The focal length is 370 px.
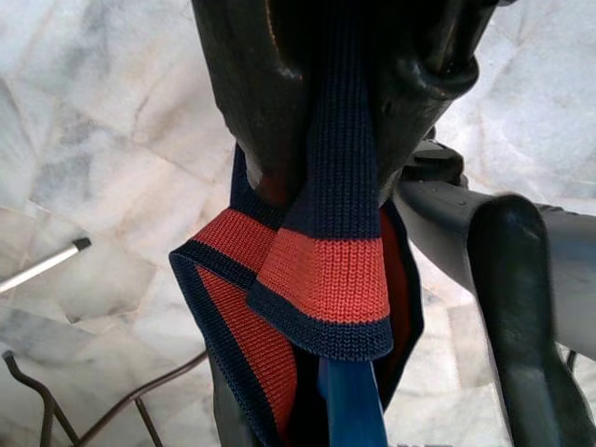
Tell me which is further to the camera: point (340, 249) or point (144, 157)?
point (144, 157)

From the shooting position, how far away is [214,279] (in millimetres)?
94

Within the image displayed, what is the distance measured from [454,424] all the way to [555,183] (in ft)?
2.769

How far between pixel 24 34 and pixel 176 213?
43.3 centimetres

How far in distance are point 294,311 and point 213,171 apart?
0.785m

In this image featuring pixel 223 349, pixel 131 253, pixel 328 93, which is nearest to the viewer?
pixel 328 93

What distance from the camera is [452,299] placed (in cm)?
97.5

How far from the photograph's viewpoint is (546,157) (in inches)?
31.27

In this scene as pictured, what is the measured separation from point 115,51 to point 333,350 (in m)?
0.822

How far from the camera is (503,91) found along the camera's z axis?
732mm

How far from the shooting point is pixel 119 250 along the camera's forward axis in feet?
2.934

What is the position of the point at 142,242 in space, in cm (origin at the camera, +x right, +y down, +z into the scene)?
(-36.6, 2.7, 88.7)

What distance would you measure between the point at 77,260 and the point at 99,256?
0.055 metres

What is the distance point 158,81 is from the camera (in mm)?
733

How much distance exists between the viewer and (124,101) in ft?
2.456

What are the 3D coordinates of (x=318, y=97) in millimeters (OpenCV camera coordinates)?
(4, -22, 61)

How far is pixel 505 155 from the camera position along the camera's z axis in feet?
2.604

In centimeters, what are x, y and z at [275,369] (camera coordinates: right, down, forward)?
(-0.5, 3.5, 9.3)

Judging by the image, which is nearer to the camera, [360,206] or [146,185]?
[360,206]

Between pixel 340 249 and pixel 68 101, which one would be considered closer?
pixel 340 249

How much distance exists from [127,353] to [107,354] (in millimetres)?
55

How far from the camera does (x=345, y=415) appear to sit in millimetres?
64

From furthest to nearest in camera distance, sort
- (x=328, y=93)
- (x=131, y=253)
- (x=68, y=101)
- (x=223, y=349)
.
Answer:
(x=131, y=253)
(x=68, y=101)
(x=223, y=349)
(x=328, y=93)
